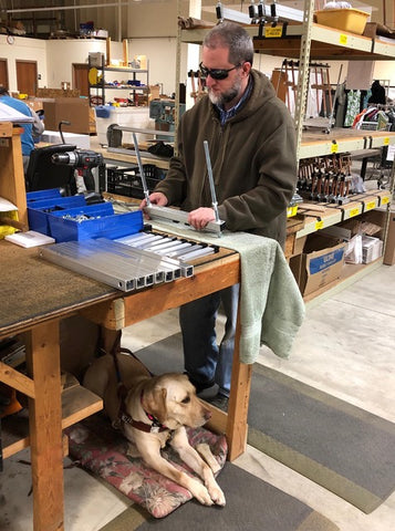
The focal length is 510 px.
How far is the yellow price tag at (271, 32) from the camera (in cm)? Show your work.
Opposite edges: (263, 31), (282, 31)
Actual span ≈ 10.6 cm
Apparent span = 282 − 263 = 19 px
Distance = focal length × actual span / apparent span = 510 × 10.6 / 19 = 284.5 cm
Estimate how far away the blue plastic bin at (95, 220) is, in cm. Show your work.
Opposite edges: (48, 225), (143, 219)
Actual span ≈ 32.6 cm
Apparent span = √((143 − 48)² + (225 − 219)²) = 95 px
Distance = focal length × actual span / apparent span = 510 × 32.6 / 95 = 175.0 cm
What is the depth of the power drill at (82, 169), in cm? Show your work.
Opposite edges: (52, 161), (103, 161)
Actual span ≈ 21.1 cm
Apparent span = 103 − 52 = 51 px
Distance = focal length × actual span / apparent span = 510 × 21.1 / 51 = 211.0 cm
